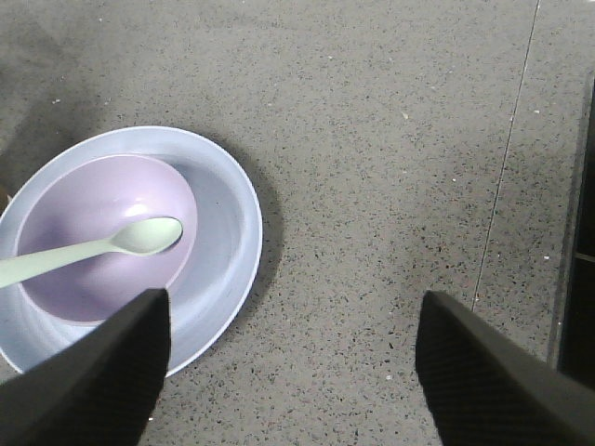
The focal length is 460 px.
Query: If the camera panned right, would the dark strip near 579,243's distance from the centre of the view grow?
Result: no
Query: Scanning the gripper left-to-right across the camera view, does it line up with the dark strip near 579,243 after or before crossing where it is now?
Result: after
